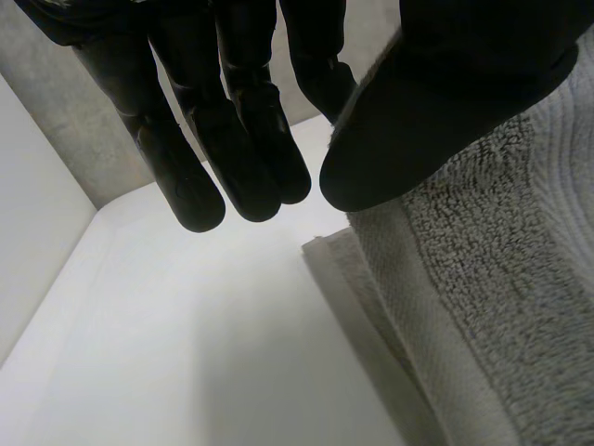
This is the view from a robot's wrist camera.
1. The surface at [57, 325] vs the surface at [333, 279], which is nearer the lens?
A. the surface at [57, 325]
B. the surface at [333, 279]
B
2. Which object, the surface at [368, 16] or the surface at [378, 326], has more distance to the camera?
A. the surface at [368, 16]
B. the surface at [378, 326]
A
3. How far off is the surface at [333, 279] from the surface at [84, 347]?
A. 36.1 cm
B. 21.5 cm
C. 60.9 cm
B
